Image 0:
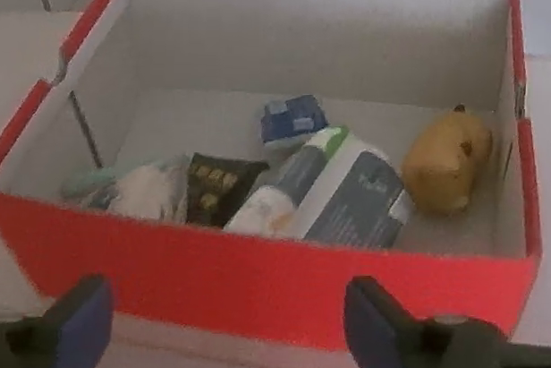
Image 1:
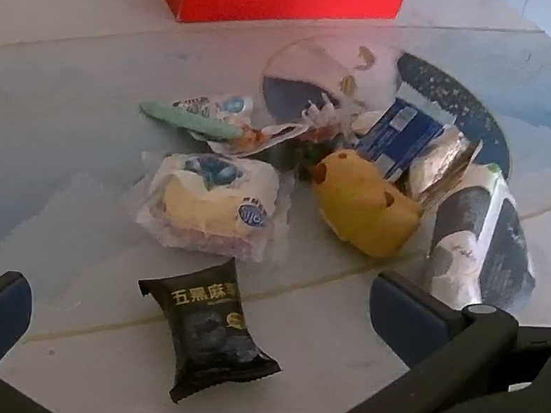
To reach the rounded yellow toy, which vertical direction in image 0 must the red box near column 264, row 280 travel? up
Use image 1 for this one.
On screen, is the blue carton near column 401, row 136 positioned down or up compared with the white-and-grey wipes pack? up
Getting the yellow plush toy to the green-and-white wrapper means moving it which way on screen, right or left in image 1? left
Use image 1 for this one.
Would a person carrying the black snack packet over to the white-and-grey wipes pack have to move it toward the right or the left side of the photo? right
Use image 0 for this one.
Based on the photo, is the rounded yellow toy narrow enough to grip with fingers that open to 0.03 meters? No
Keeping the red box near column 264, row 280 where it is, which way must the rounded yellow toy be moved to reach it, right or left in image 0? left
